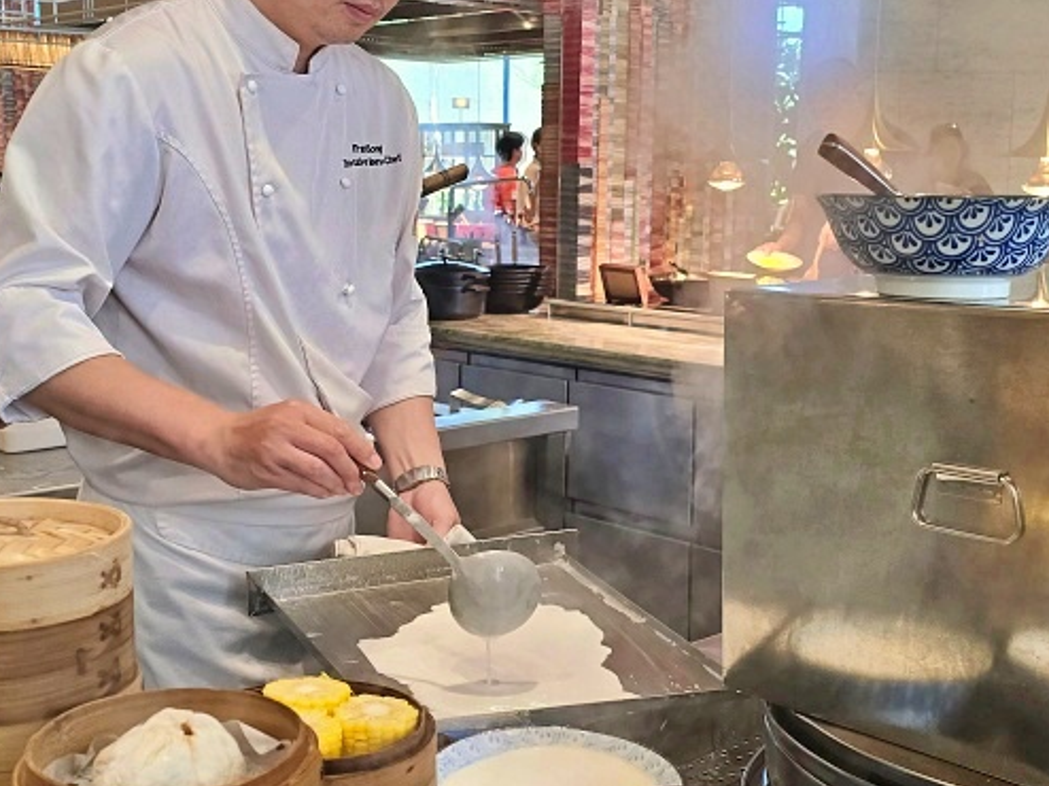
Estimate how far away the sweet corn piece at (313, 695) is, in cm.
100.3
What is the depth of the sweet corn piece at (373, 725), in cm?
92.9
